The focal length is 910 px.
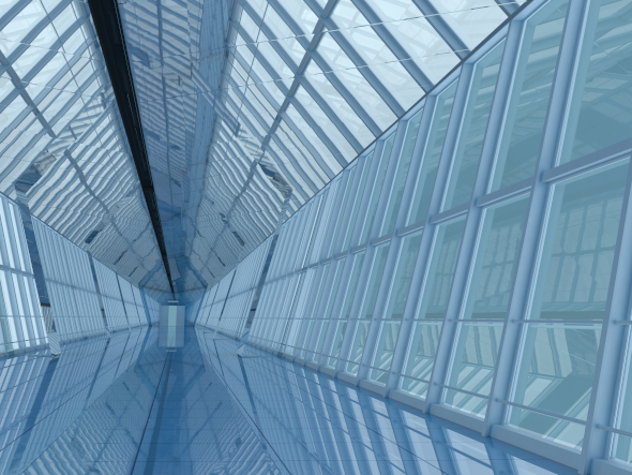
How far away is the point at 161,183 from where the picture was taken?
757 inches

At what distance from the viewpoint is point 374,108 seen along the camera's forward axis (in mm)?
15341

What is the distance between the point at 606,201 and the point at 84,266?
76.1 ft

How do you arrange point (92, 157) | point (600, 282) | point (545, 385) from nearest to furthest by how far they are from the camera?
point (92, 157), point (545, 385), point (600, 282)

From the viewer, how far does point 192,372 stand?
1734 cm

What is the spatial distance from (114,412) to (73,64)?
12.2ft

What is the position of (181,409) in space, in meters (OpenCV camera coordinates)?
(-1.47, 1.79, 10.52)

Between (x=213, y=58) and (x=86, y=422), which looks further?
(x=213, y=58)

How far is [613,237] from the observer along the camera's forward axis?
3288 cm

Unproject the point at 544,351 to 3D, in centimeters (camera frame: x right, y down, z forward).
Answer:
(665, 312, 2854)

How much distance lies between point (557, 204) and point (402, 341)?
20.1 metres

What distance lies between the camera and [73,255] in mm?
42799

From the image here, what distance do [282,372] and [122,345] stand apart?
641 inches

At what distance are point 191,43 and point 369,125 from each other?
8012mm

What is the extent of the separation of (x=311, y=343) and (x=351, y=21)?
1152cm

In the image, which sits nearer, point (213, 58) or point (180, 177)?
point (213, 58)

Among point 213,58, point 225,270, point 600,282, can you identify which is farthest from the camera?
point 225,270

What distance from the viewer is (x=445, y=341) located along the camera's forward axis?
10.6m

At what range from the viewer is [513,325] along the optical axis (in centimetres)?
860

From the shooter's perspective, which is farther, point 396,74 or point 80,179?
point 80,179

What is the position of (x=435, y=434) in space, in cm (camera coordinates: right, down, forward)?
(101, 162, 853)

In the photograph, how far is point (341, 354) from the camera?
16418 millimetres

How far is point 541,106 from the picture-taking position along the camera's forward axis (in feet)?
109
